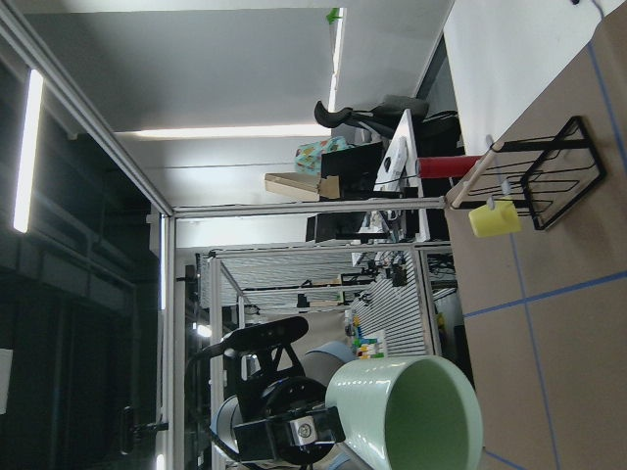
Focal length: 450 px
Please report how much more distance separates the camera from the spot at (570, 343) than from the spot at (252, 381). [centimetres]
37.3
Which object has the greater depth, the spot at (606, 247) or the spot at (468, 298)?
spot at (468, 298)
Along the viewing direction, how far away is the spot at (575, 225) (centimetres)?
79.4
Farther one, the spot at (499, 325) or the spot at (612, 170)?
spot at (499, 325)
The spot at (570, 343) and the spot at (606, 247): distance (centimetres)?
20.3
